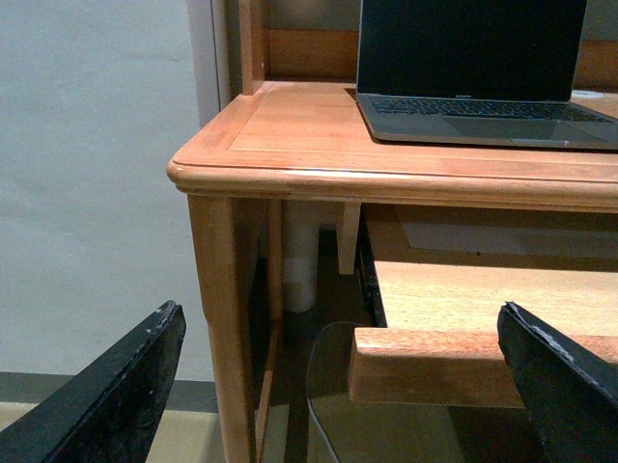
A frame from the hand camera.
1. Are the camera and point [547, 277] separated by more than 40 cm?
no
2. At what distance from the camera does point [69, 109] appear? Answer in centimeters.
56.4
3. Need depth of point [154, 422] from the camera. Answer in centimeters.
8.6
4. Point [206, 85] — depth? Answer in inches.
22.4
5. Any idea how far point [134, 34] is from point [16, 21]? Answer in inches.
6.0
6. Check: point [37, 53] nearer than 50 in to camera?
yes
